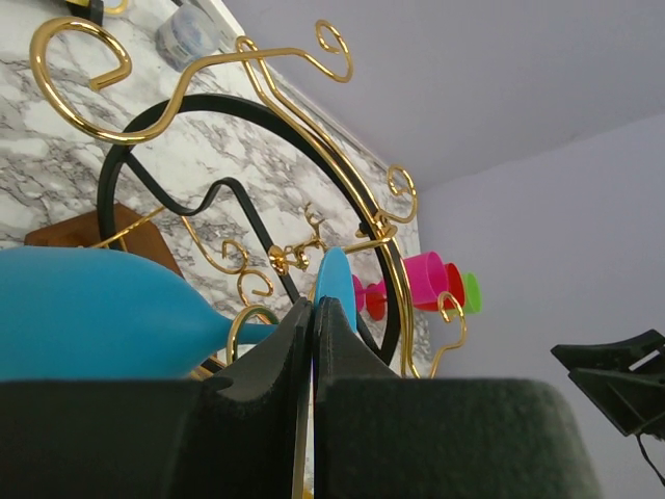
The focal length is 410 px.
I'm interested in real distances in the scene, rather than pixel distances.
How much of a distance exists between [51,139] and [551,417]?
46.0 centimetres

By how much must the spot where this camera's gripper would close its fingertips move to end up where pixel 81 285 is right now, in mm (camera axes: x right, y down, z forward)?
(-98, -6, 17)

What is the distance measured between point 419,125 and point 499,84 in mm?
175

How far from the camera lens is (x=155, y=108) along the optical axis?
269 mm

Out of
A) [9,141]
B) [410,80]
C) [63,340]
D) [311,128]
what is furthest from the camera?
[410,80]

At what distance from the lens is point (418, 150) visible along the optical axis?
3.166 feet

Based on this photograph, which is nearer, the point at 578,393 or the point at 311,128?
the point at 311,128

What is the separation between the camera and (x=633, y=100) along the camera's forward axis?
81.7cm

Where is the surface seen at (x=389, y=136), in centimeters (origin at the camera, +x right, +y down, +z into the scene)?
(11.8, -26.5, 91.2)

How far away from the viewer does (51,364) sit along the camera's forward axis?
150 mm

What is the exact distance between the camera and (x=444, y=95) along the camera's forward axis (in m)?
0.789

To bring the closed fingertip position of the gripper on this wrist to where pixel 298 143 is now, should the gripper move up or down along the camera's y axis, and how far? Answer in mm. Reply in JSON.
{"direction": "up", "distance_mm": 83}

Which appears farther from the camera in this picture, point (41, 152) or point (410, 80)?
point (410, 80)

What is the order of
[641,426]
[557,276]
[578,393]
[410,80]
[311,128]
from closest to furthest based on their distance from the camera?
[311,128] → [641,426] → [410,80] → [578,393] → [557,276]

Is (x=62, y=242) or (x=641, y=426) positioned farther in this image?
(x=641, y=426)

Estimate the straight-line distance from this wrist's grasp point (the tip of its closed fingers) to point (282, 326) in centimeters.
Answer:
4.0

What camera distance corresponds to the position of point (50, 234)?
1.136ft

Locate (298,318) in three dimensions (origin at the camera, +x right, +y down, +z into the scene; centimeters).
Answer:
(-1.1, 1.8, 11.7)

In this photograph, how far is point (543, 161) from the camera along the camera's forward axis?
38.29 inches

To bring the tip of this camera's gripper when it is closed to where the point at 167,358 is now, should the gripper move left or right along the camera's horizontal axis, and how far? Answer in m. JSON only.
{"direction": "left", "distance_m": 0.063}

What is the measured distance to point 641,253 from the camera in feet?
2.657

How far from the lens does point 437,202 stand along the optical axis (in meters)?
1.117

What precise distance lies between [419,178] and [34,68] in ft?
3.338

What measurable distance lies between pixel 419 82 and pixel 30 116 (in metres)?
0.615

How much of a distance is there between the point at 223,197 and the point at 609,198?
31.89 inches

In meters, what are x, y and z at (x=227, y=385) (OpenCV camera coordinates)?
(-0.019, 0.023, 0.072)

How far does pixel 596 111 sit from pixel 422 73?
40.7 centimetres
